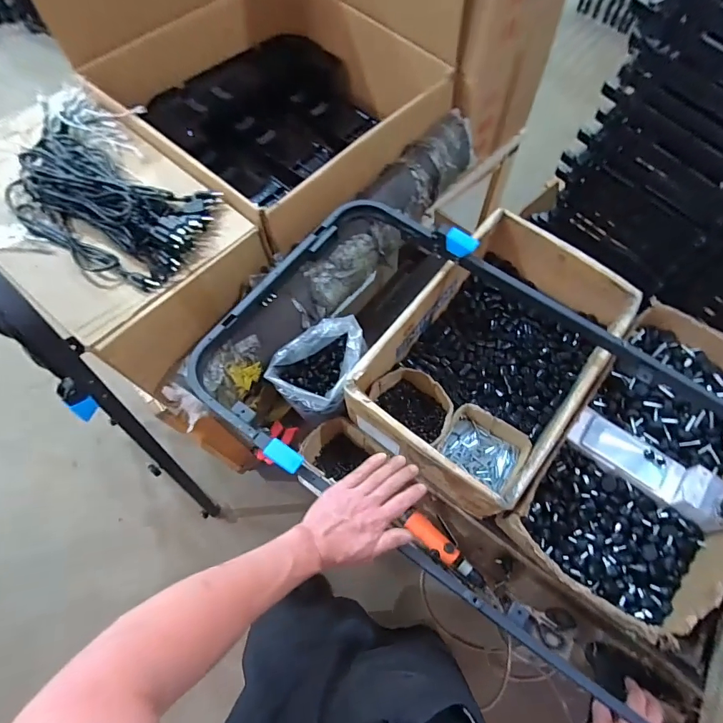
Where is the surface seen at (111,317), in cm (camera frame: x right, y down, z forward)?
(-38.4, -6.0, 71.4)

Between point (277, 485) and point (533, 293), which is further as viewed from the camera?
point (277, 485)

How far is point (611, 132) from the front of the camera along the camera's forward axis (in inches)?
53.89

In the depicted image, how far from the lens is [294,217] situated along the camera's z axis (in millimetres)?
816

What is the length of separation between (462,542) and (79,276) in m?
0.823

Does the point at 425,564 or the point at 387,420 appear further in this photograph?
the point at 387,420

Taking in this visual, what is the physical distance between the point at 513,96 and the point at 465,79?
9.05 inches

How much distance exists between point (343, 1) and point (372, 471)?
44.15 inches

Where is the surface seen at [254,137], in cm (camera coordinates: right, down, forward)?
(-24.2, -53.0, 110.1)

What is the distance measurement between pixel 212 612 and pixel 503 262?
0.869 metres

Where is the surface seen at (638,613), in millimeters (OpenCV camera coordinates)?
(461, 418, 592)

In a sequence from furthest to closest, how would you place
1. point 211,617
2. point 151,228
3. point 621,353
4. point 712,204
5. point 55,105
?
point 712,204, point 55,105, point 151,228, point 621,353, point 211,617

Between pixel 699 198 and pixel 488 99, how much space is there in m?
0.830

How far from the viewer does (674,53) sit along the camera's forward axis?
128.5 cm

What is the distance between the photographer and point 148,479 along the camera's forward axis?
1531mm

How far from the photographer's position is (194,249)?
0.770 m

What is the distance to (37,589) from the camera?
1.433 metres

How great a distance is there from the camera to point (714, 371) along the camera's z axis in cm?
78.5

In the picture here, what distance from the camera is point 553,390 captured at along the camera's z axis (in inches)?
31.37

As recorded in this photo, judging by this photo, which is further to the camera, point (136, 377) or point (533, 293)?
point (136, 377)

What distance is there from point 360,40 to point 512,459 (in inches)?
41.84

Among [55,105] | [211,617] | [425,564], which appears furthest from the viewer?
[55,105]

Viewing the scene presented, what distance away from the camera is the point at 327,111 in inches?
45.45
